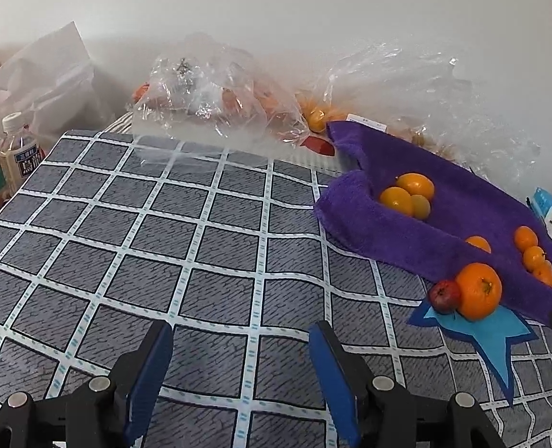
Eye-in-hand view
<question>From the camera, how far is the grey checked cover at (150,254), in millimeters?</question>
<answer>166 mm.</answer>
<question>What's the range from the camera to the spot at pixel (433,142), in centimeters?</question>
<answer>40.0 cm.</answer>
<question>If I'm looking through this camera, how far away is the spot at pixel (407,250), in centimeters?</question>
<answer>19.9 cm.</answer>
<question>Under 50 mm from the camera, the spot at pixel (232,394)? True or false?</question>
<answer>False.</answer>
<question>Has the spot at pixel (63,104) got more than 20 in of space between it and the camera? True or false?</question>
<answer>False.</answer>
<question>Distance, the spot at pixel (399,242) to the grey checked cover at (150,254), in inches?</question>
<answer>6.6 in.</answer>
